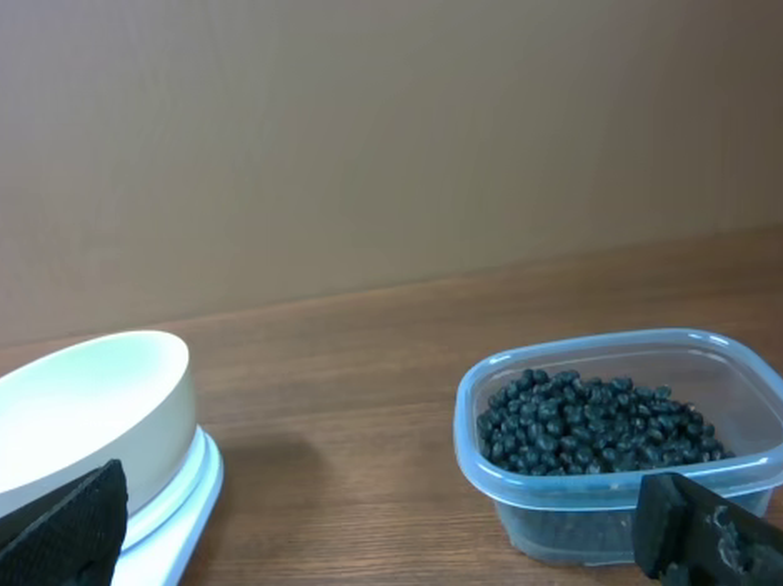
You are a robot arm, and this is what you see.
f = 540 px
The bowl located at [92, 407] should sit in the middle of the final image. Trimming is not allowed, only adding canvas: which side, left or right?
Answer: Left
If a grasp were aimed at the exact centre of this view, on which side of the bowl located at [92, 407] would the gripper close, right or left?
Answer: Right
